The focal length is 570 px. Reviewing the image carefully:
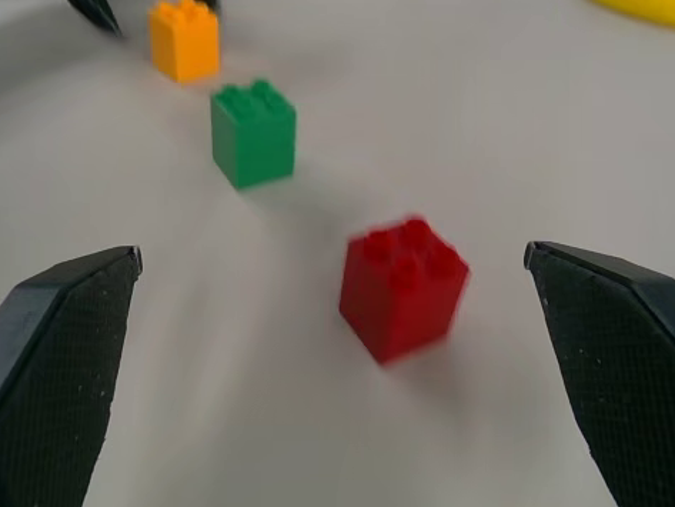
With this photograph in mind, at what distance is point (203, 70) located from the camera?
0.342 m

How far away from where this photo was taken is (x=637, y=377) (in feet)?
0.242

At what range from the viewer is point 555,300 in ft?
0.317

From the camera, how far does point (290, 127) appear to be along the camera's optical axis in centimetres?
25.9

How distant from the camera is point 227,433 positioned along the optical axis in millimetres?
181

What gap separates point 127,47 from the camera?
0.360 meters

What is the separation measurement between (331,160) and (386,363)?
128 mm

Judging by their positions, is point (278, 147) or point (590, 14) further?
point (590, 14)

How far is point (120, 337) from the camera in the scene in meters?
0.092

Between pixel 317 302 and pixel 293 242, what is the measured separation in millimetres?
36

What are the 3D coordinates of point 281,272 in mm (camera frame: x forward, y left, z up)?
(233, 23, -7)

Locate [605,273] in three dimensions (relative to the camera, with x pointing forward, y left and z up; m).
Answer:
(0.082, -0.038, -0.003)

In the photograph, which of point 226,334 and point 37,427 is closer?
point 37,427

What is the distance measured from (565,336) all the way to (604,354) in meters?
0.012

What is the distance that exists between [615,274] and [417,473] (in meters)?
0.120

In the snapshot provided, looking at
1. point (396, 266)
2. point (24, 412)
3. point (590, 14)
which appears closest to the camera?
point (24, 412)

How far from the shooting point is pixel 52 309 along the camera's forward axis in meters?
0.069

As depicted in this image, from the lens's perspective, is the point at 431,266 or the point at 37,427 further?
the point at 431,266

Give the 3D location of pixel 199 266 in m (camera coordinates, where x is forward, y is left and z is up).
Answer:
(0.229, 0.057, -0.005)

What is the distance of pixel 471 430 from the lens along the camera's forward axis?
19.4 centimetres

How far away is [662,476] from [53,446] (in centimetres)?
7.3

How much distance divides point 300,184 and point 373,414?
0.412 ft

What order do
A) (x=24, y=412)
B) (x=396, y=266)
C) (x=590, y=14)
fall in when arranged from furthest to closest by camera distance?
(x=590, y=14), (x=396, y=266), (x=24, y=412)
